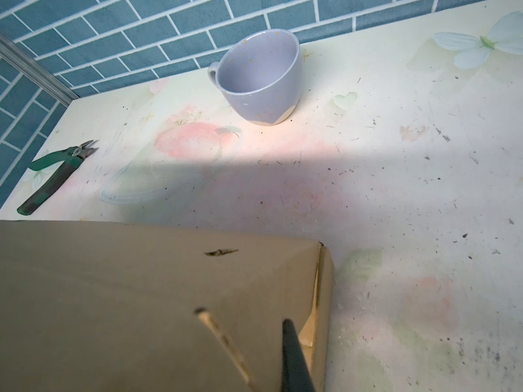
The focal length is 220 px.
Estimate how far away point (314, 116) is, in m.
0.330
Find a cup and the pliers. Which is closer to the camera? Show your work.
Cup: pixel (255, 75), depth ≈ 35.1 cm
Pliers: pixel (72, 155), depth ≈ 46.7 cm
Compare the depths: 35.1 < 46.7
Closer to the camera: cup
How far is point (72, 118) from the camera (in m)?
0.586
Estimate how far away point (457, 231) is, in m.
0.214
